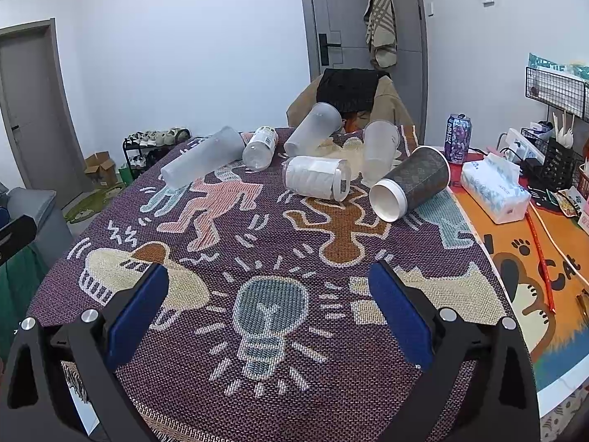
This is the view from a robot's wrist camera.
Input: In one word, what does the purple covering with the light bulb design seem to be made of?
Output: Fabric
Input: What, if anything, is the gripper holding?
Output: Nothing
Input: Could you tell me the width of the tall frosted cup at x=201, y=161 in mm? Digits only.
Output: 69
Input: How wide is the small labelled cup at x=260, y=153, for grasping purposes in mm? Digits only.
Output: 59
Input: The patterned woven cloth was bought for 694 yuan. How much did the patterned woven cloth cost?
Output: The patterned woven cloth cost 694 yuan.
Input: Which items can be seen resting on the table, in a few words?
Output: Cups, a drink can, a tissue pack, a red pencil
